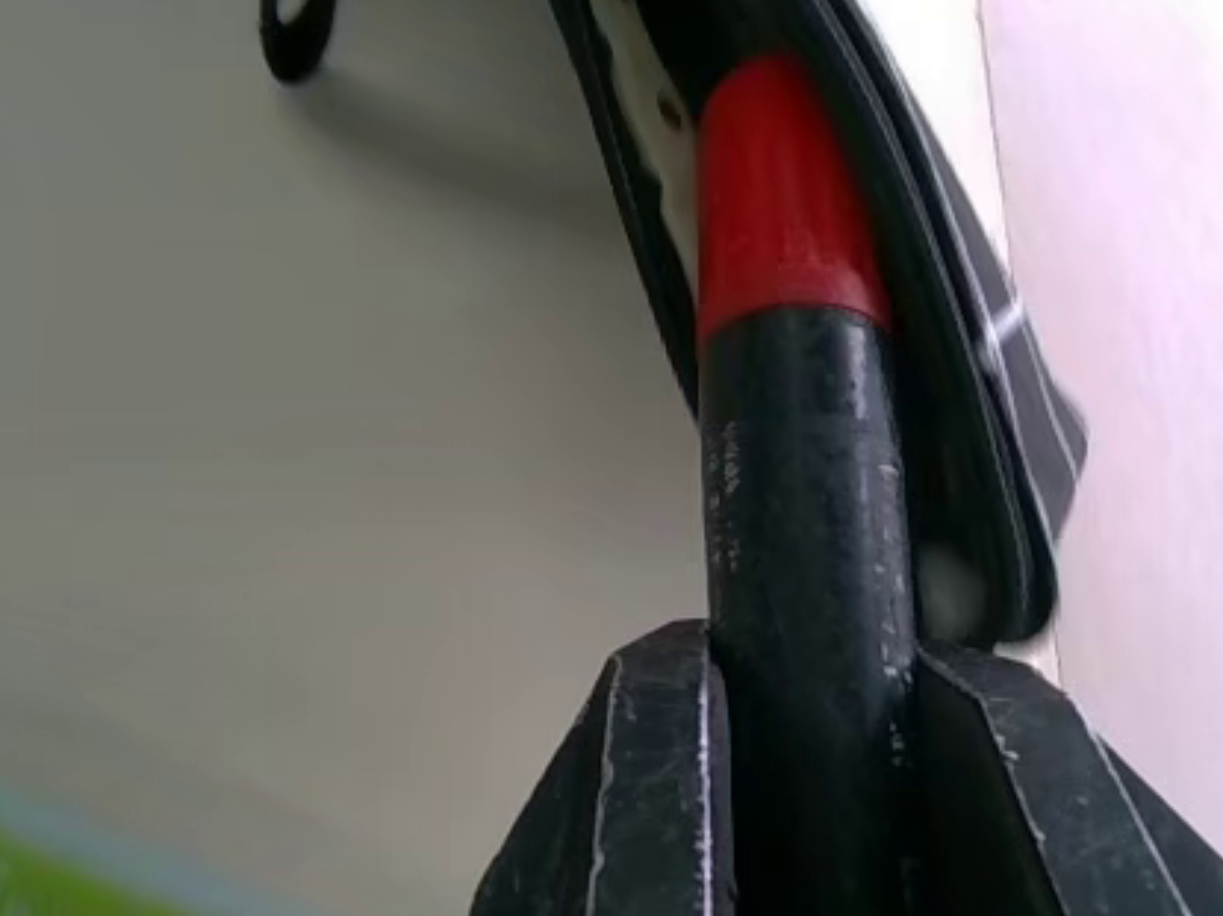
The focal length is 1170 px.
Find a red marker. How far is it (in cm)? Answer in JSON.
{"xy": [788, 216], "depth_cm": 10.6}
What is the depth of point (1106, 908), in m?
0.06
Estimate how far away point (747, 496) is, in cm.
9.4
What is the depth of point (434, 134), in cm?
17.0
